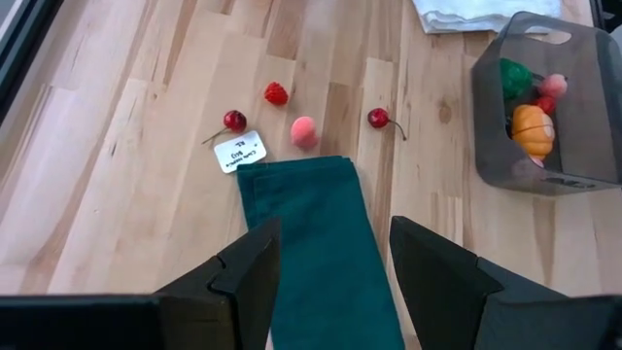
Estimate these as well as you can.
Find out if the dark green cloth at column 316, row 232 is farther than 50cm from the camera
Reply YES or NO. NO.
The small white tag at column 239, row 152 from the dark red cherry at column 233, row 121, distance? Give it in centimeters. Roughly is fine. 3cm.
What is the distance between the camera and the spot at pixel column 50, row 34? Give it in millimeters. 345mm.
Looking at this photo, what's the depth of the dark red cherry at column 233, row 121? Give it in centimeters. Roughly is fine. 33cm.
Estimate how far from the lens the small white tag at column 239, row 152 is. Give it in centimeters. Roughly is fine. 34cm.
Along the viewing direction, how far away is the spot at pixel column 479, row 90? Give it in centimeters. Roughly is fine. 40cm.
